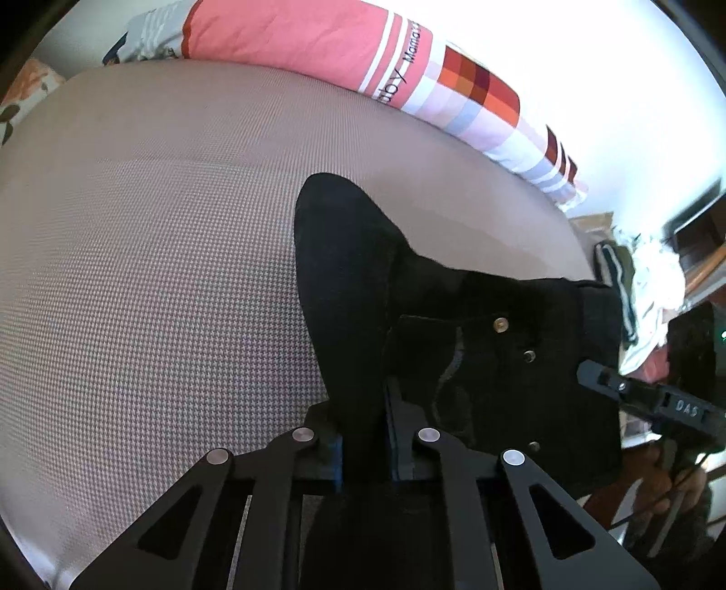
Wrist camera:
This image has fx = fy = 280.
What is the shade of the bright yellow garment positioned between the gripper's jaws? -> It is black, not yellow.
Of the two, the surface at (154, 366) and the surface at (263, 283), which is closest to the camera? -> the surface at (154, 366)
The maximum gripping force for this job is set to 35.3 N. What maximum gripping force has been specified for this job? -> 35.3 N.
what is distance of the grey houndstooth bed seen at (159, 272) to the camera -> 14.0 cm
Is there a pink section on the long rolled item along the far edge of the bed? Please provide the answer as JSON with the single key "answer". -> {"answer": "yes"}
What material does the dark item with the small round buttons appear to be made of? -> Woven or knitted fabric.
